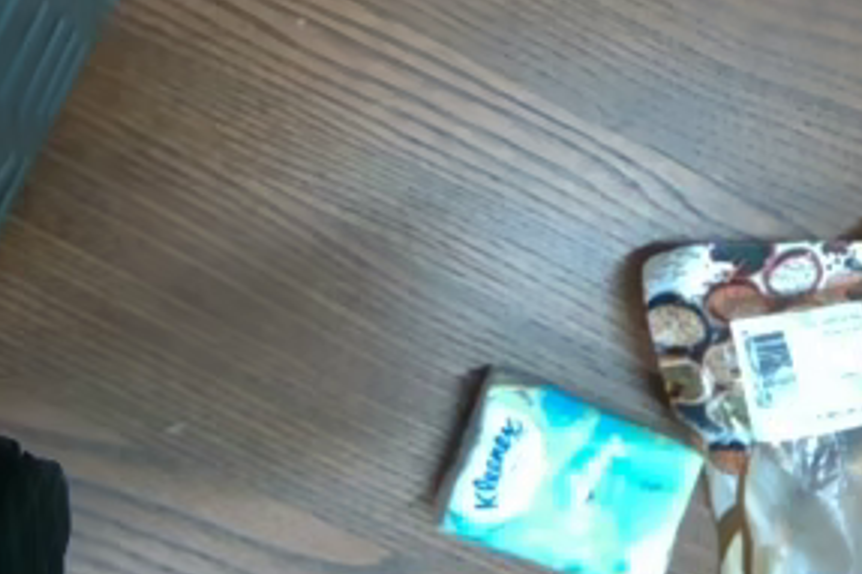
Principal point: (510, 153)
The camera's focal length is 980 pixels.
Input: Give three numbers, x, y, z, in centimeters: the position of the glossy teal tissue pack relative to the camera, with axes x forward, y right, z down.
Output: (30.9, 1.9, 10.4)
